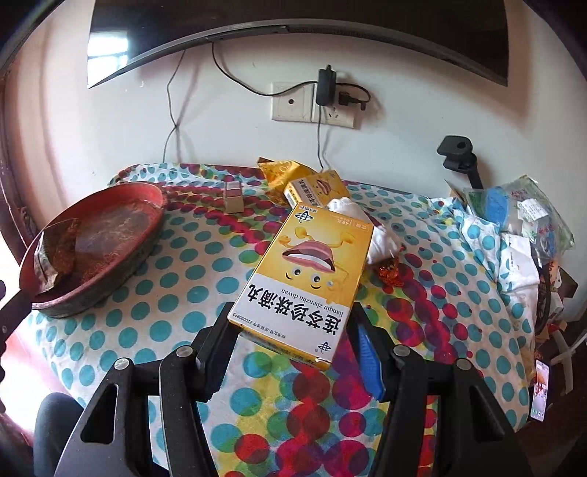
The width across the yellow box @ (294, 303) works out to 5 cm.
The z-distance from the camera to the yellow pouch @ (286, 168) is 35 cm.
